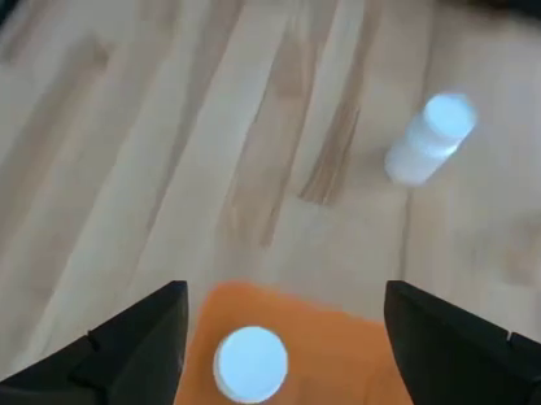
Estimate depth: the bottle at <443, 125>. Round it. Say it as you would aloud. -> twenty-nine centimetres
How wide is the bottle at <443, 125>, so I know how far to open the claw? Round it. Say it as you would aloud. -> four centimetres
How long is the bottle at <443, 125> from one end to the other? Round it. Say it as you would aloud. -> eight centimetres
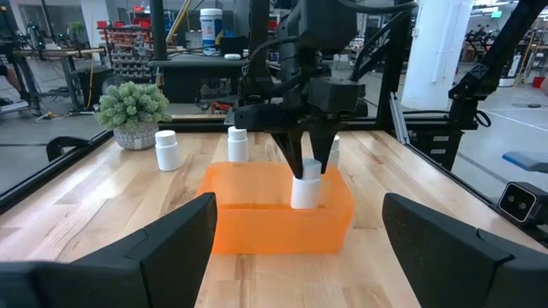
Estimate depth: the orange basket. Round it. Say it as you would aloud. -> thirty-three centimetres
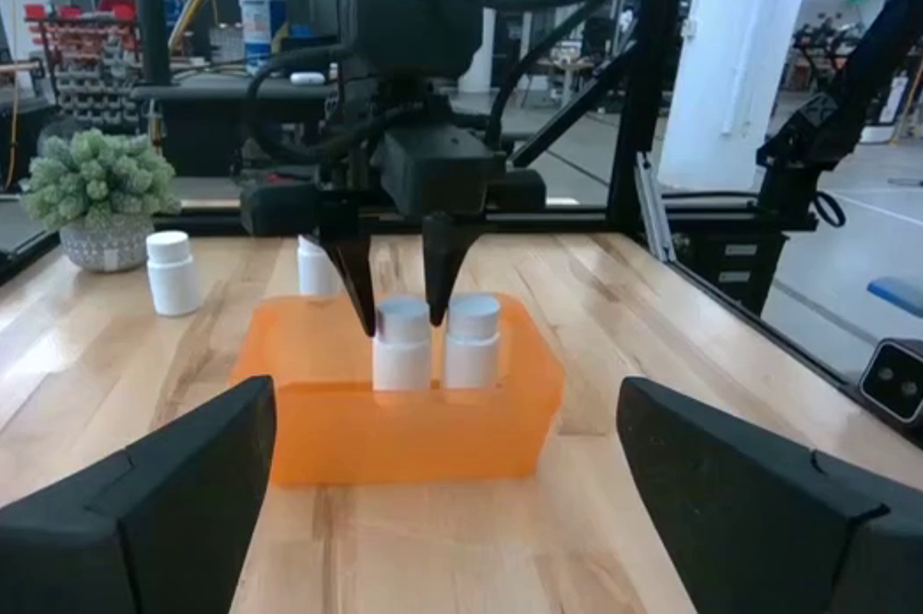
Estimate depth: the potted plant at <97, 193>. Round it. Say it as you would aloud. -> fifty-nine centimetres
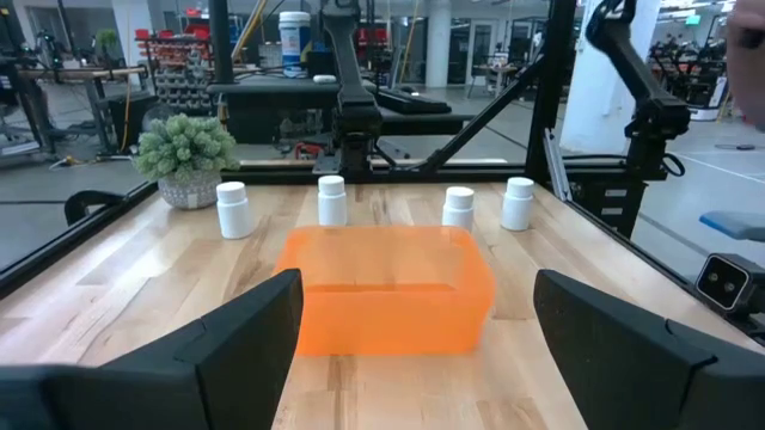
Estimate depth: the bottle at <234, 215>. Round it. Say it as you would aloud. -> fifty-four centimetres
